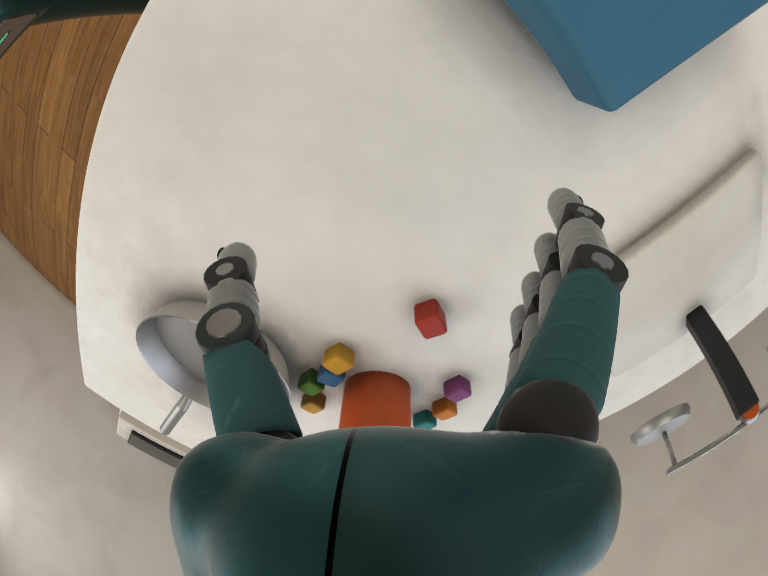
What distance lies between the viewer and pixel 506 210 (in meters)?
0.207

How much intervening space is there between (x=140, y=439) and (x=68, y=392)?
843 mm

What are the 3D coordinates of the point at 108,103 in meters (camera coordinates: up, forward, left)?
(0.144, 0.147, 0.215)

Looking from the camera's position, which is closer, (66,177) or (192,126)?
(192,126)

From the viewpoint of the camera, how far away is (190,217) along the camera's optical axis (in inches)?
8.59

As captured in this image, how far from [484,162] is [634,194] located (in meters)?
0.132

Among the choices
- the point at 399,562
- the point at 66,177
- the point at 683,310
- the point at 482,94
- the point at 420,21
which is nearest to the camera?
the point at 399,562

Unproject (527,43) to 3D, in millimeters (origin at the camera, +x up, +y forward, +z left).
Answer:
(143, 131, -84)

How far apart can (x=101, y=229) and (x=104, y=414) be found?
7.079ft

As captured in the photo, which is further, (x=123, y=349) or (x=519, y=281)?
(x=123, y=349)

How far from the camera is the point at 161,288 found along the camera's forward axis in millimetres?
272

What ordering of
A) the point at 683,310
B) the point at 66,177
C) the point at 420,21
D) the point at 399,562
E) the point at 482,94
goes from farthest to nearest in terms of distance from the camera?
1. the point at 66,177
2. the point at 683,310
3. the point at 482,94
4. the point at 420,21
5. the point at 399,562

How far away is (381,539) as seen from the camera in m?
0.023

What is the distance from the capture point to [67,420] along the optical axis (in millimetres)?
1142

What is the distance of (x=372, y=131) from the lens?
6.95 inches

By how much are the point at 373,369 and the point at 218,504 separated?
31.0 centimetres

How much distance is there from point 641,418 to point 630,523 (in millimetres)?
492

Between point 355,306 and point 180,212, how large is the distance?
0.172 meters

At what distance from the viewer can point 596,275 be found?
66 mm

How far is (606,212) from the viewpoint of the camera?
0.652ft

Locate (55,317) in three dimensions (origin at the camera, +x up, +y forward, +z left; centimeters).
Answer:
(-21.1, 135.3, 234.5)

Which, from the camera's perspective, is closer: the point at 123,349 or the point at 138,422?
the point at 123,349

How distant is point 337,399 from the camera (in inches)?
15.25
